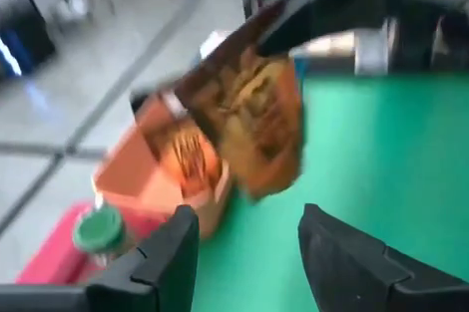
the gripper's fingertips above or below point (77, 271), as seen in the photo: Above
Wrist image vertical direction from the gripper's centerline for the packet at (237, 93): Up
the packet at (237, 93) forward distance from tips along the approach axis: 8.8 centimetres
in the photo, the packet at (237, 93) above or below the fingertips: Above
